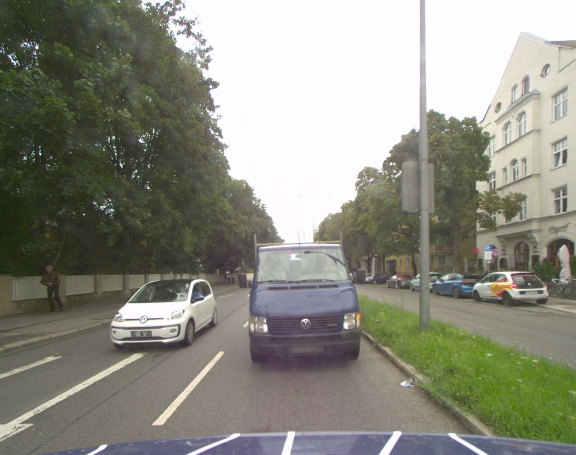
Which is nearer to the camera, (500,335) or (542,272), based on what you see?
(500,335)

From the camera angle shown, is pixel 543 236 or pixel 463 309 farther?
pixel 543 236

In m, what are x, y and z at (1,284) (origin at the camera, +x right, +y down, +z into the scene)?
(-10.20, 2.08, 11.14)

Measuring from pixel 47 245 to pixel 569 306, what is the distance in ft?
75.1

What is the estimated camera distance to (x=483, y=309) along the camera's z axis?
1366cm

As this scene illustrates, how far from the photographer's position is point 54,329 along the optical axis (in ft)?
31.9

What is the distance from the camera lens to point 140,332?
20.0ft

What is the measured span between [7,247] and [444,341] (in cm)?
1413

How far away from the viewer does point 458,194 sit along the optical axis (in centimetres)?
2390

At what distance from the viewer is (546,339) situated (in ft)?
24.2

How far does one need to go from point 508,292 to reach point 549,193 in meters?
15.7

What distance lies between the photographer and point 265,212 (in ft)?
149

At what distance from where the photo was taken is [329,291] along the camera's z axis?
532 cm

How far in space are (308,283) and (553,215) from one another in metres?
26.1

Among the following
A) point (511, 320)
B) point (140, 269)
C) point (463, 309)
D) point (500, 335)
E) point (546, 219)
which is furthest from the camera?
point (546, 219)

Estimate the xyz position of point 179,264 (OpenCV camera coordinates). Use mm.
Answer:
(-10391, 3613, 30096)

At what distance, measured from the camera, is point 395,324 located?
7072 mm

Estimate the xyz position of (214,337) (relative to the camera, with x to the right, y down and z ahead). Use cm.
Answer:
(-197, 297, 812)

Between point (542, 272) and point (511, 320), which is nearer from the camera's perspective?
point (511, 320)

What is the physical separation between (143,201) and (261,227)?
97.6 ft

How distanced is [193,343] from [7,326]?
24.5 feet

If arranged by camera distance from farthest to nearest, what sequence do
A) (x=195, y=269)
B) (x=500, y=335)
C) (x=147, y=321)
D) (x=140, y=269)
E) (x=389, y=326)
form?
(x=195, y=269) → (x=140, y=269) → (x=500, y=335) → (x=389, y=326) → (x=147, y=321)

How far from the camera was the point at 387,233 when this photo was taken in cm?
3626
